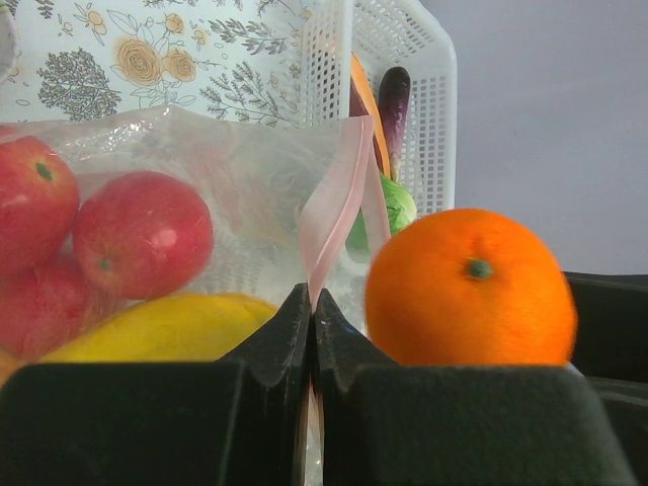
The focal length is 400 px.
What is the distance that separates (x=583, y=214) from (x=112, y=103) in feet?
2.169

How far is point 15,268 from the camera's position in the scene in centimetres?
24.0

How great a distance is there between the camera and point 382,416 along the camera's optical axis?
30 mm

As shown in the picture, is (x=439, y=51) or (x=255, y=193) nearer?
(x=255, y=193)

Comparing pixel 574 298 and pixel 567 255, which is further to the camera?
pixel 567 255

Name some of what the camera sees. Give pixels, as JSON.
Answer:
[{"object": "pink zipper", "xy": [334, 203]}]

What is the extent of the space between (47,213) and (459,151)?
658mm

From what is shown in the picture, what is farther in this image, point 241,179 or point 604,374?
point 241,179

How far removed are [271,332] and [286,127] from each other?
41.4 centimetres

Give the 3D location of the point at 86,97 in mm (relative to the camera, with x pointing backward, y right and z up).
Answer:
(-314, -184, 119)

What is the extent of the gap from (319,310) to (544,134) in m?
0.660

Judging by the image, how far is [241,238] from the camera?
35.4 centimetres

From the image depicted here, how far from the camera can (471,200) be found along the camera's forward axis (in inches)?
28.52

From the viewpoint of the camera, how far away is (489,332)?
0.118 metres

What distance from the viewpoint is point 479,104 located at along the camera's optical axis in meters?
0.681

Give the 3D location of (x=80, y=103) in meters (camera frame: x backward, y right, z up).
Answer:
(-0.311, -0.187, 0.113)

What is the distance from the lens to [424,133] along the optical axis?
1.972 ft

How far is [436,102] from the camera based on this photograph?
0.592 metres
